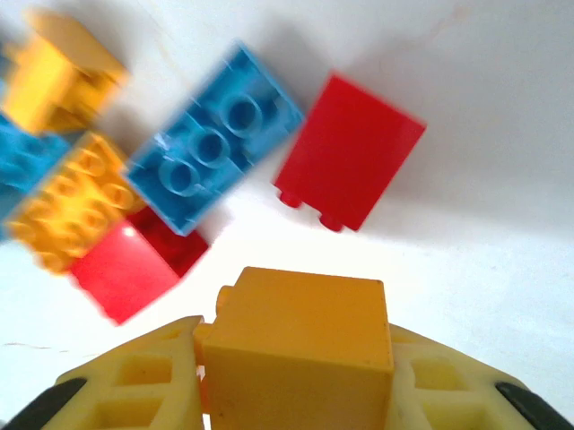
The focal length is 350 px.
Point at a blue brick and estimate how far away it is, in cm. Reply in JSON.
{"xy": [215, 170], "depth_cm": 12.6}
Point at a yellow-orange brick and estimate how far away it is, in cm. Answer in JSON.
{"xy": [300, 331], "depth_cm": 7.7}
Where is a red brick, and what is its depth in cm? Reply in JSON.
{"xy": [350, 152], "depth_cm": 10.5}
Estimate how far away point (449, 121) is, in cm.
12.7
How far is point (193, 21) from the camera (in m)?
0.13
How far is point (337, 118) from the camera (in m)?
0.10
